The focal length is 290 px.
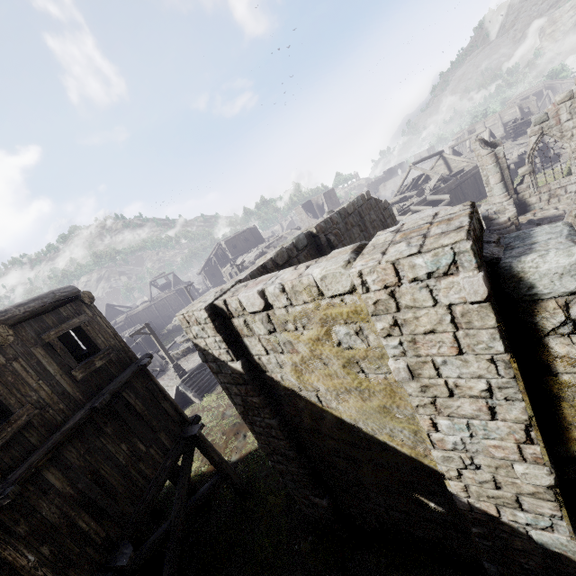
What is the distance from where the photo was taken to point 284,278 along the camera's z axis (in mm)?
4879

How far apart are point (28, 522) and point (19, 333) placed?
383cm

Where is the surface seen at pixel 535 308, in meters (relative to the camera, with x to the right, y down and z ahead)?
(2.55, 0.21, 2.96)

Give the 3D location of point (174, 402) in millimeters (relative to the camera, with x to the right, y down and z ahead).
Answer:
(-3811, 3841, 9641)

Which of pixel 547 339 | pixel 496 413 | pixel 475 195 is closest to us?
pixel 547 339

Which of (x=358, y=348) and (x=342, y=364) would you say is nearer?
(x=358, y=348)

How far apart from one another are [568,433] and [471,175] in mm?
34232

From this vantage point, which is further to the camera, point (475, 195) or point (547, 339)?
point (475, 195)

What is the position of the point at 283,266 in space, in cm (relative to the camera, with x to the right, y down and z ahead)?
(-14, -60, 822)

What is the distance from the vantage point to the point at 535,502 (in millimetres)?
3748

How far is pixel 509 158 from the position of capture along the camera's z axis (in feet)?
111

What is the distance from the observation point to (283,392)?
6.28 metres

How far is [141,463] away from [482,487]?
26.2 feet

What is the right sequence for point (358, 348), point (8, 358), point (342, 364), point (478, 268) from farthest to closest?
point (8, 358)
point (342, 364)
point (358, 348)
point (478, 268)

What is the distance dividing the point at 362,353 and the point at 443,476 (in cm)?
270

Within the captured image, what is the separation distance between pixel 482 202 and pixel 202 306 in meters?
32.3

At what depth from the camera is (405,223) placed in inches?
161

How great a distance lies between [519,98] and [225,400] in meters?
93.4

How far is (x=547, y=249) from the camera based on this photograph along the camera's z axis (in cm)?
274

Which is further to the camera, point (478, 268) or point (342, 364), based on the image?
point (342, 364)

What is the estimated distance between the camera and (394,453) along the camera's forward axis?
204 inches

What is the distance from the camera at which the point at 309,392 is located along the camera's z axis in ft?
18.9

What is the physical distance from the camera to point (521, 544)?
13.9 feet
